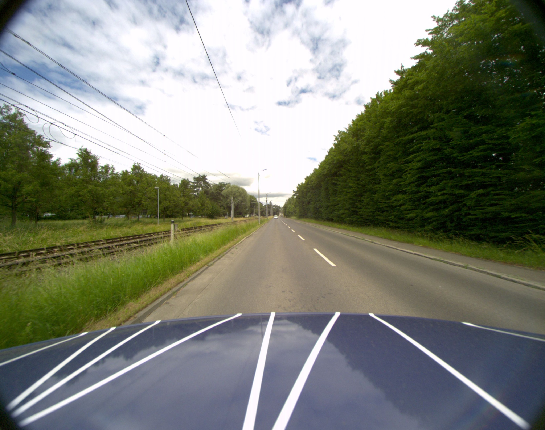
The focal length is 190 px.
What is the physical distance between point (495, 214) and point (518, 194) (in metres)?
1.62

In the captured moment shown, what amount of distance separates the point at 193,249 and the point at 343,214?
2358 cm

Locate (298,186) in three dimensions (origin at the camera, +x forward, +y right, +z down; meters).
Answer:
(58.21, 7.56, -9.20)

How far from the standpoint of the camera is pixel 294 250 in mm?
9057

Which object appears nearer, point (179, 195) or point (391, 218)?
point (391, 218)

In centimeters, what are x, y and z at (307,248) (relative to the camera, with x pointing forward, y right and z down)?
(919, 162, 152)

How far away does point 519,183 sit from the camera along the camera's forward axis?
716cm

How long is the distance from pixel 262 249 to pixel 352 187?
1507 centimetres

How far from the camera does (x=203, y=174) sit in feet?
248

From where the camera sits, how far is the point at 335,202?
2767 cm

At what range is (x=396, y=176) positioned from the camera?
14588mm

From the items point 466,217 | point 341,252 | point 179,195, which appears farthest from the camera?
point 179,195

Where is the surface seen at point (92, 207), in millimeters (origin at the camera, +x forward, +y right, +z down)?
(22383, -21181, -1129)

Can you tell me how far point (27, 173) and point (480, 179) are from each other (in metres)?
33.3

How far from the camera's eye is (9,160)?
15.2 metres

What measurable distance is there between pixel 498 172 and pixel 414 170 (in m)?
4.76

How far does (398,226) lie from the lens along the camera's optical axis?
14.5m

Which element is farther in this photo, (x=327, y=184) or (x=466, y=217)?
(x=327, y=184)

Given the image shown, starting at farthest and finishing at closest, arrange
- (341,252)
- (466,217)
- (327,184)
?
(327,184) > (466,217) > (341,252)

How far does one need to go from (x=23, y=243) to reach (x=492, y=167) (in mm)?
25700

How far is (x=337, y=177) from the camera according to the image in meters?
27.6

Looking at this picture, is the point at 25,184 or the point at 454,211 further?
the point at 25,184

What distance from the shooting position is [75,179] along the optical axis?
1828 cm
